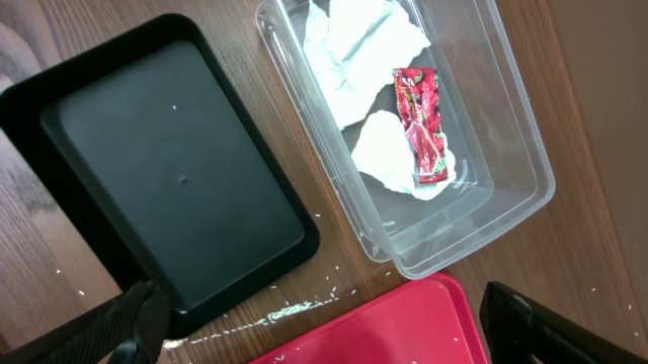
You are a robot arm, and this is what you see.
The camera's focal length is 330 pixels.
- L/R of the red-and-white wrapper at column 421, row 127 w.r.t. gripper: right
- the red-and-white wrapper at column 421, row 127 along-axis offset from fingertips (inches): 12
